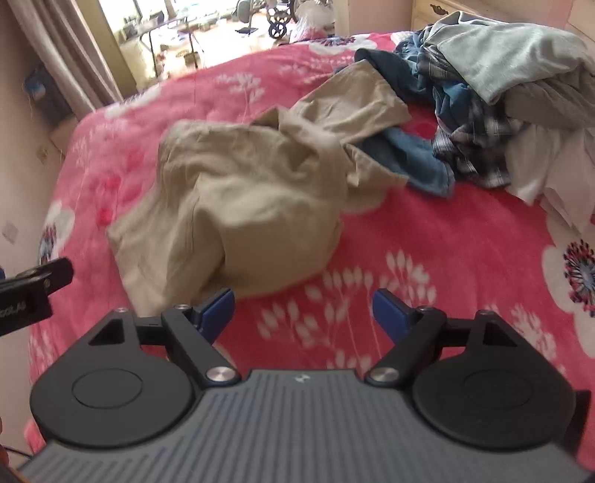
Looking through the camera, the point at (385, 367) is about 62 mm away.
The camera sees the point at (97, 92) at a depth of 1042 mm.
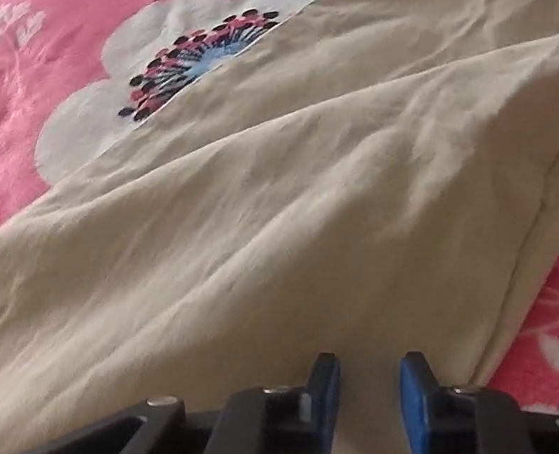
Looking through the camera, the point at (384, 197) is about 170 mm away.
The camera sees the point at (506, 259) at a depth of 165 mm.
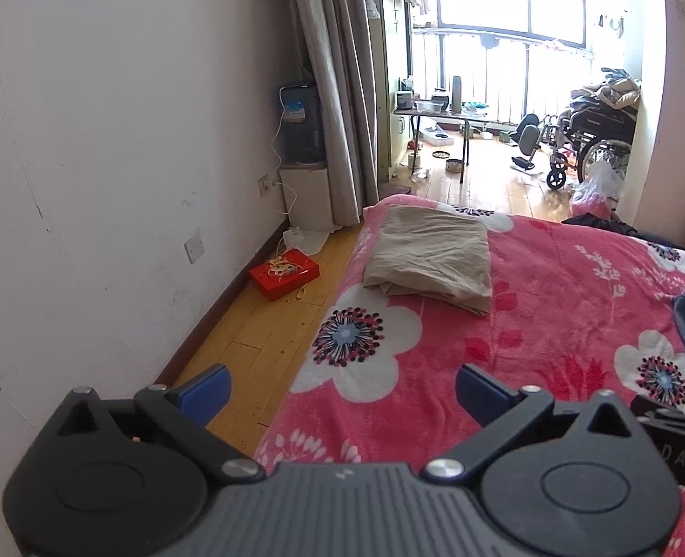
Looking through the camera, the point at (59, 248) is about 651 mm away.
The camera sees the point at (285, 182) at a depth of 1619 mm.
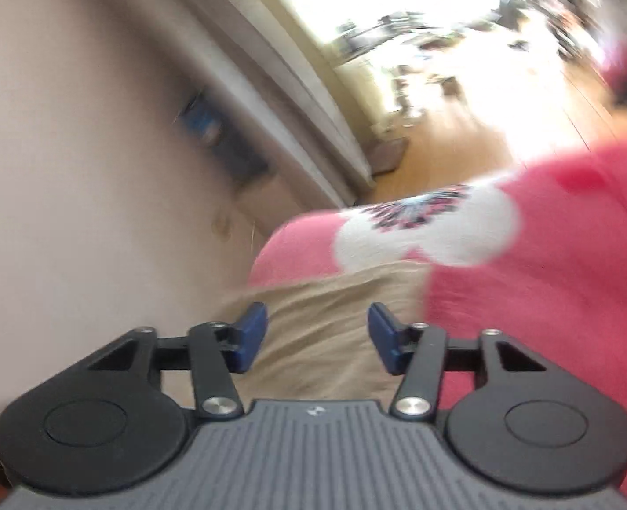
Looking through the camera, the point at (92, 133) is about 848 mm away.
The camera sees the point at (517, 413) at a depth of 49 mm.
